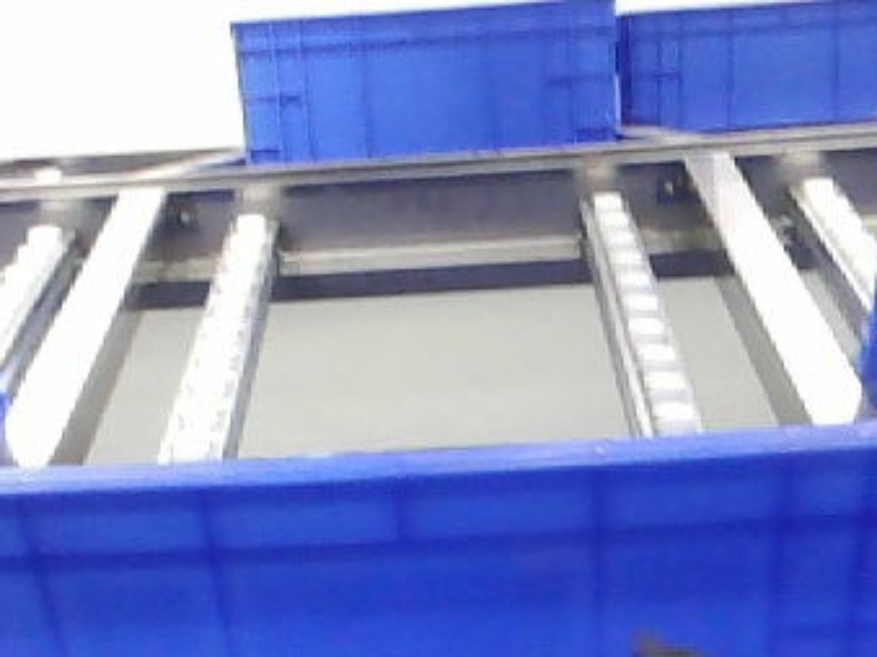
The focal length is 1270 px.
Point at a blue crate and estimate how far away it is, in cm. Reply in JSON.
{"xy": [518, 73], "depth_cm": 145.1}
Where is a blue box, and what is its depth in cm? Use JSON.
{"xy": [816, 60], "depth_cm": 179.8}
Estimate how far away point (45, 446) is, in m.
0.759
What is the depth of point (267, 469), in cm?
45.1
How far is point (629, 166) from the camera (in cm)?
110.4
